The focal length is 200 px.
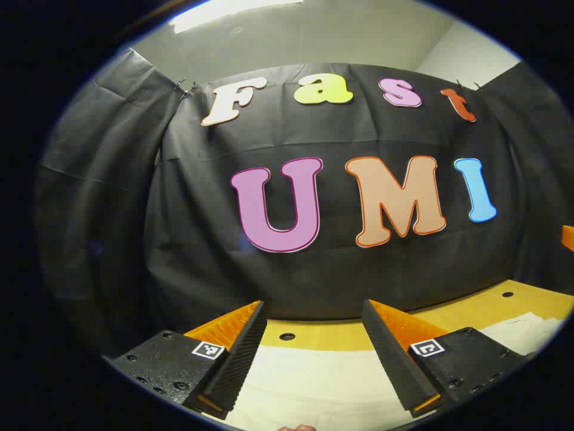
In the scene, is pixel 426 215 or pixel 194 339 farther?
pixel 426 215

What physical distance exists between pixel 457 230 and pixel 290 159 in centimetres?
56.5

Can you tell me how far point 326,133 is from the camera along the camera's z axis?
1.721 ft

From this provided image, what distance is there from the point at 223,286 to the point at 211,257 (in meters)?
0.117

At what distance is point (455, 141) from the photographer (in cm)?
44.4

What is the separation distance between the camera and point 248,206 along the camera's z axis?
54.7 cm

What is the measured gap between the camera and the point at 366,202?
472mm

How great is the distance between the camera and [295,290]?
534 mm

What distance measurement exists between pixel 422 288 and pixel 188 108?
1212 mm

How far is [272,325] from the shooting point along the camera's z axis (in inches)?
23.44

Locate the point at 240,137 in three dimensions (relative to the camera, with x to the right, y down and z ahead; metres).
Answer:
(-0.165, -0.294, 0.582)

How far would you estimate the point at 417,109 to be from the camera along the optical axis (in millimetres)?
482

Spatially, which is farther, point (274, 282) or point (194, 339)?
point (274, 282)

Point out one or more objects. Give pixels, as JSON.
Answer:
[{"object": "table", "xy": [470, 311]}]

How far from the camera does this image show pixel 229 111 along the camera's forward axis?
0.613 m

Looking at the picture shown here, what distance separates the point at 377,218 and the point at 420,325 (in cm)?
42.6

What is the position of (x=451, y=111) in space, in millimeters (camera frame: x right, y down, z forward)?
(659, -514, 458)

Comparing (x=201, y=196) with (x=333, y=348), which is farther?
(x=201, y=196)
